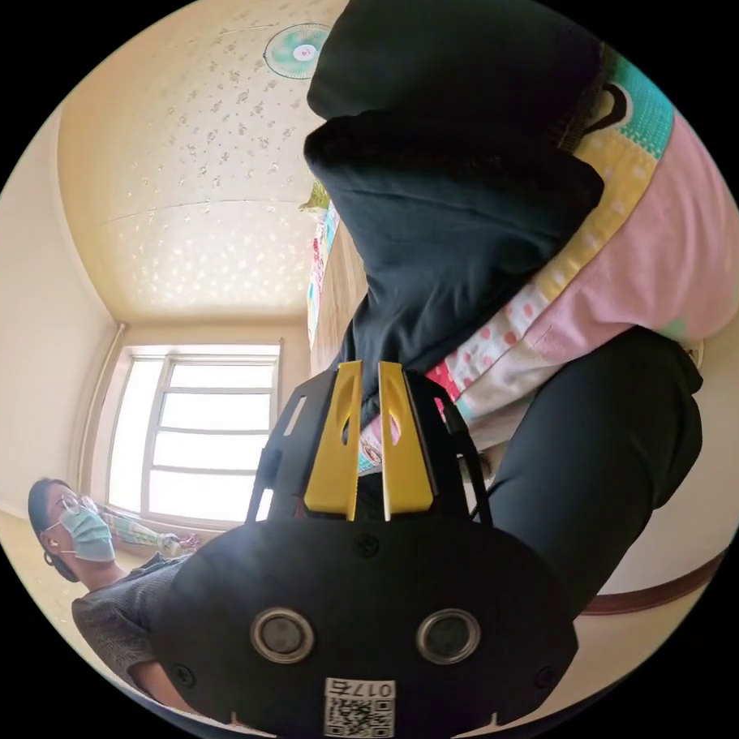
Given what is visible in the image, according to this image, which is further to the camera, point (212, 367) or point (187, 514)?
point (212, 367)

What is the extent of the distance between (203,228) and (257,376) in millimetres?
1908

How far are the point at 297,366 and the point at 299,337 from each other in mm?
420

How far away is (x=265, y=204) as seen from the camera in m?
1.552

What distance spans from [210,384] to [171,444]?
93.9cm

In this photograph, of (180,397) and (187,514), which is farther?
(180,397)

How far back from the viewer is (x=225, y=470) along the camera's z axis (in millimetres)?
2116

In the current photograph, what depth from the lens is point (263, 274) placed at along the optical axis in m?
2.252

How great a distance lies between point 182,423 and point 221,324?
1.421 meters

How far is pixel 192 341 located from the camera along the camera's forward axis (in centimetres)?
246.0

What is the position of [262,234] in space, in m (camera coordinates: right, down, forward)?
(-1.033, -1.317, 1.811)

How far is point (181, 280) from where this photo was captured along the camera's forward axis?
6.406 ft

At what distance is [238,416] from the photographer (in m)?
2.479

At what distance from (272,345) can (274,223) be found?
1.529 metres

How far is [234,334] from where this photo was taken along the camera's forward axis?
2.678 meters

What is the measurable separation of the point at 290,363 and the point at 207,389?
120.4cm

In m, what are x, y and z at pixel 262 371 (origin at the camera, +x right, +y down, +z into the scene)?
(-1.443, 0.031, 2.830)

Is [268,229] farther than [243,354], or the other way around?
[243,354]

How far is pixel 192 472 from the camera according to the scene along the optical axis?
1.960m

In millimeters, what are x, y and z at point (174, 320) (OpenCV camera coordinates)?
(-2743, -702, 2404)

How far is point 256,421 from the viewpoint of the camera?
99.29 inches
